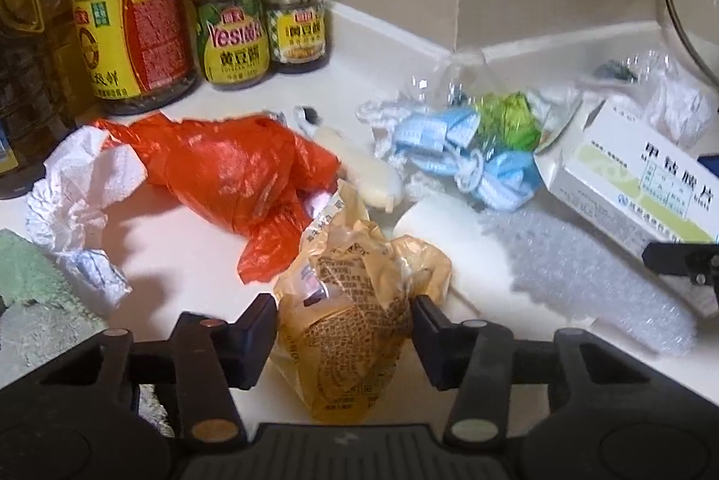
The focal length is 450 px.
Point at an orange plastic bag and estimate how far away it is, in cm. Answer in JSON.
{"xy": [232, 176], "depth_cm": 22.1}
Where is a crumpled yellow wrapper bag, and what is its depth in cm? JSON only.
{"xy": [357, 302], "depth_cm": 13.5}
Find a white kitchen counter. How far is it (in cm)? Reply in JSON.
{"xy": [190, 248], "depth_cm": 25.5}
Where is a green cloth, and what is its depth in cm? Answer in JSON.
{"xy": [12, 296], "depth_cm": 15.3}
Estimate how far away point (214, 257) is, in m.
0.249
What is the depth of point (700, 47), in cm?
46.4
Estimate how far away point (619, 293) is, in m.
0.178
